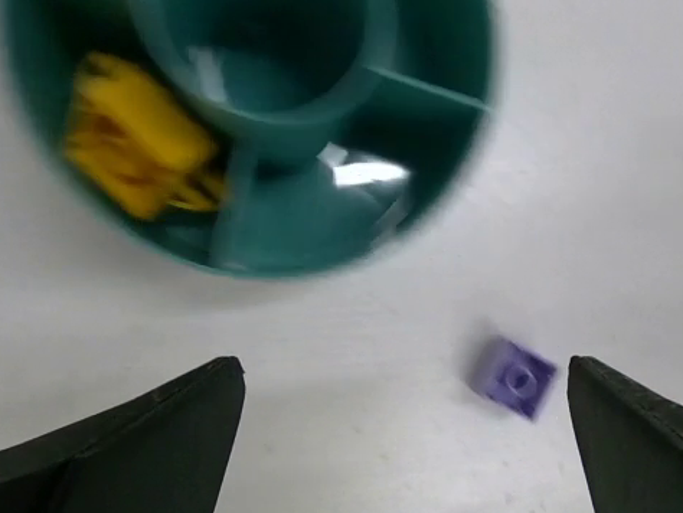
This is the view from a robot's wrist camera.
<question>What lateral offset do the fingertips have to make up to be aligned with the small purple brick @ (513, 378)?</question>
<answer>Just about 5.1 cm right.</answer>
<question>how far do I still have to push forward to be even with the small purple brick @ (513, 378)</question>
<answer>It's 6.7 cm.</answer>
